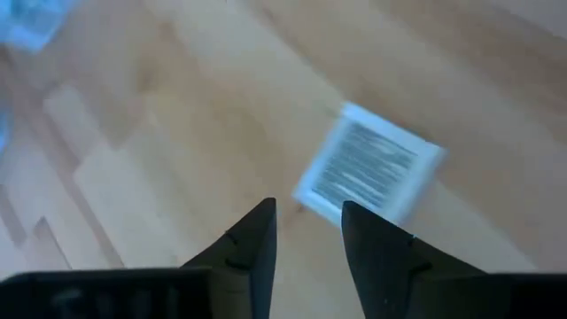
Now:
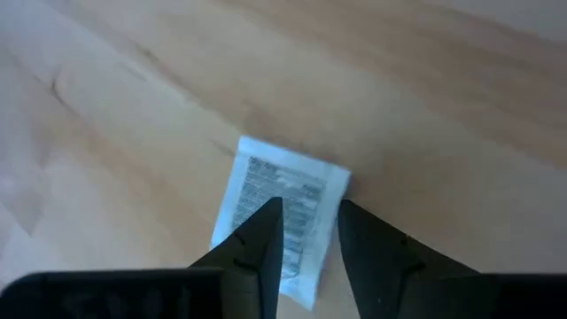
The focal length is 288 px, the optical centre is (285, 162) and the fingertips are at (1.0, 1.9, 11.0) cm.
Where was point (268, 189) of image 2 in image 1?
[365, 150]
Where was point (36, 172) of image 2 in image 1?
[134, 97]
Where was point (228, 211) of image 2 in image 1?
[321, 163]
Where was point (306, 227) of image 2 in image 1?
[392, 187]
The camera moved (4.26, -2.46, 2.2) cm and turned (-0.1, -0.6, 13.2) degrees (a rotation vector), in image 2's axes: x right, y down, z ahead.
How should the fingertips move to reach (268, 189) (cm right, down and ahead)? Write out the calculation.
Match in image 1: (365, 150)
Lens distortion: small
Corrected for the turn = (365, 150) rotated by (0.1, 0.6, -13.2) degrees = (363, 131)
Disparity in x = 363 − 268 = 95 px
Pixels from centre = 363 − 285 = 78 px
Depth = (focal length × move right − pixels from centre × move ahead) ÷ disparity = (288 × 4.26 − 78 × 2.2) ÷ 95 = (1226.88 − 171.6) ÷ 95 = 1055.28 ÷ 95 = 11.1 cm
Right of the camera = (x − centre x) × depth ÷ focal length = (268 − 285) × 11.1 ÷ 288 = -0.7 cm
Down from the camera = (y − centre y) × depth ÷ focal length = (189 − 162) × 11.1 ÷ 288 = 1.0 cm
Offset = (right, down, depth) − fingertips = (-0.7, 1.0, 11.1) − (1.0, 1.9, 11.0) = (-1.7, -0.9, 0.1) cm
Between the fingers? maybe
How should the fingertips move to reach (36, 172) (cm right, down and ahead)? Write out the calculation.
Match in image 1: (134, 97)
Lens distortion: small
Corrected for the turn = (134, 97) rotated by (0.1, 0.6, -13.2) degrees = (127, 133)
Disparity in x = 127 − 36 = 91 px
Pixels from centre = 127 − 285 = -158 px
Depth = (focal length × move right − pixels from centre × move ahead) ÷ disparity = (288 × 4.26 − (-158) × 2.2) ÷ 91 = (1226.88 − (-347.6)) ÷ 91 = 1574.48 ÷ 91 = 17.3 cm
Right of the camera ≈ -15.2 cm
Down from the camera ≈ 0.6 cm
Offset = (right, down, depth) − fingertips = (-15.2, 0.6, 17.3) − (1.0, 1.9, 11.0) = (-16.2, -1.3, 6.3) cm
Between the fingers? no
